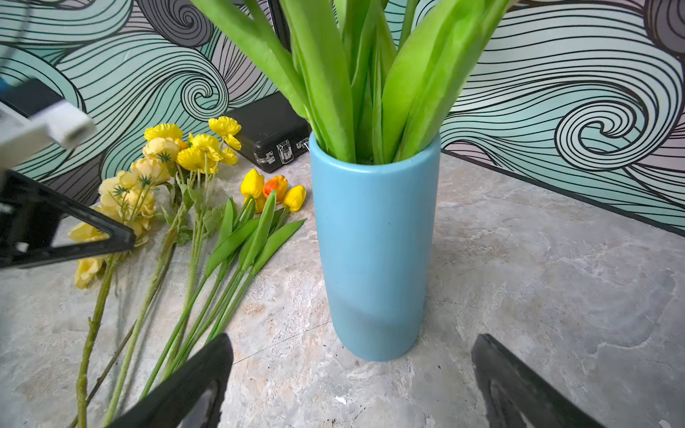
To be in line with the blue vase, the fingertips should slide 1.5 centimetres to the right.
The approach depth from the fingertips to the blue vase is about 5.9 centimetres.
